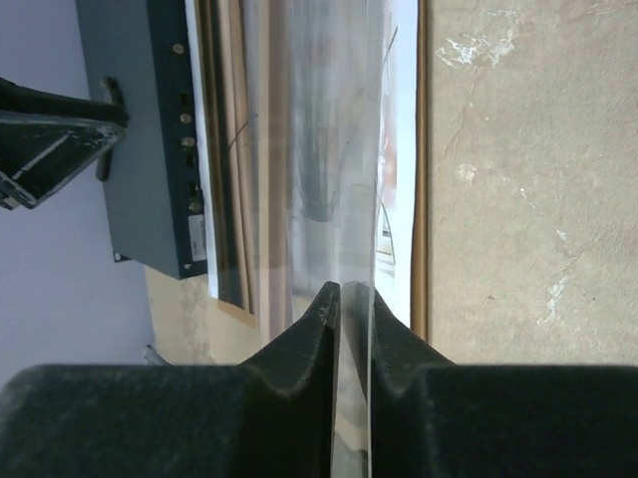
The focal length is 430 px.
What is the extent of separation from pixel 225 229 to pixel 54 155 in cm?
16.9

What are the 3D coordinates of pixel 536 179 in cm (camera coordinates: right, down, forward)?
(10.4, -2.8, 19.9)

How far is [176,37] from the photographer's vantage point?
0.457 meters

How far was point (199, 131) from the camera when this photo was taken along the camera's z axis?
47.0 cm

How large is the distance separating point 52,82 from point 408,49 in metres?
0.640

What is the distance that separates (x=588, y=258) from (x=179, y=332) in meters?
0.579

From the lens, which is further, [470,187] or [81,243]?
[81,243]

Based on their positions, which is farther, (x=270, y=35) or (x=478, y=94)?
(x=270, y=35)

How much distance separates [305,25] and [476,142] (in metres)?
0.161

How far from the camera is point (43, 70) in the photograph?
0.672 meters

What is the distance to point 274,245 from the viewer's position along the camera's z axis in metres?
0.376

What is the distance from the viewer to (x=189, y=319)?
0.608m

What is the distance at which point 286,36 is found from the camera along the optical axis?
0.328m

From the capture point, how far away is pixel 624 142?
168 millimetres

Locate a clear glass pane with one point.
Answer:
(336, 148)

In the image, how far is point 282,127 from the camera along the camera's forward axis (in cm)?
34.3

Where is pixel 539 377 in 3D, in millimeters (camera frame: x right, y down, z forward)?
(17, 11, 32)

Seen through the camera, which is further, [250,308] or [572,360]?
[250,308]
